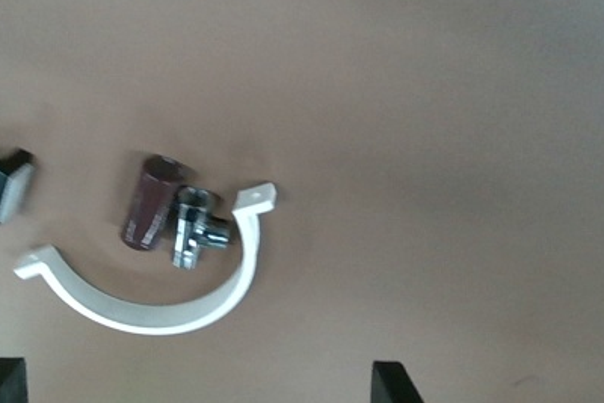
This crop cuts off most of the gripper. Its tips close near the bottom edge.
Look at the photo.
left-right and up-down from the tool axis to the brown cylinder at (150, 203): Left by 4.6 cm / up by 2.2 cm.
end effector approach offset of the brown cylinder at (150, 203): 22.0 cm.
